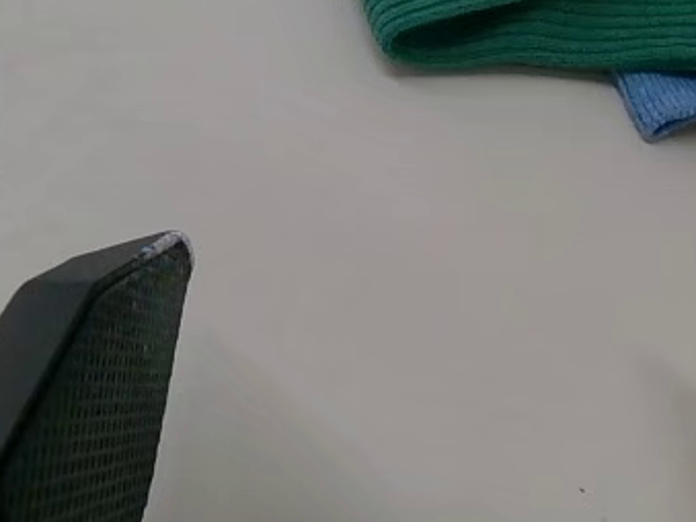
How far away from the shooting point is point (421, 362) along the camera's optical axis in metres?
0.133

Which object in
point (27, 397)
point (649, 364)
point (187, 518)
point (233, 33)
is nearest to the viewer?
point (27, 397)

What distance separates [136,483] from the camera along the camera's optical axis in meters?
0.087

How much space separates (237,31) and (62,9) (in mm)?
38

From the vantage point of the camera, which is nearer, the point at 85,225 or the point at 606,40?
the point at 85,225

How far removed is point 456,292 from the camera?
14.2 centimetres

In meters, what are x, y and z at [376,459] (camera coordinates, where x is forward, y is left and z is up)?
(0.122, -0.004, -0.029)

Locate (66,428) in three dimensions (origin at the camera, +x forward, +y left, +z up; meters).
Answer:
(0.069, 0.023, -0.014)

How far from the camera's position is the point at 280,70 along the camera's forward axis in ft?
0.570

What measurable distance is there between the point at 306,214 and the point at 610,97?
8.4 cm

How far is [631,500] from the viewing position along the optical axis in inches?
4.69

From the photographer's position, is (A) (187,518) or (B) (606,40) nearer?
(A) (187,518)

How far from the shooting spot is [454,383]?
131 mm

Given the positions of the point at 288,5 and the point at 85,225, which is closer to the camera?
the point at 85,225

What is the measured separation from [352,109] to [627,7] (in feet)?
0.240

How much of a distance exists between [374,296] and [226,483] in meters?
0.040

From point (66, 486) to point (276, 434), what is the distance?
54mm

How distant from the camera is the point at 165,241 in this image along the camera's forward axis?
9.8 cm

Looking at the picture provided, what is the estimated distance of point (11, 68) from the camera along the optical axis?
0.163m

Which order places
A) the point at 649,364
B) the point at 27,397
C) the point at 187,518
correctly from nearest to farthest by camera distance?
the point at 27,397, the point at 187,518, the point at 649,364

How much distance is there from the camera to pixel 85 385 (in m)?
0.073

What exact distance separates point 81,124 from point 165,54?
27mm

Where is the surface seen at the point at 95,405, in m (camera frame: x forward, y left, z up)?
(0.075, 0.023, -0.013)
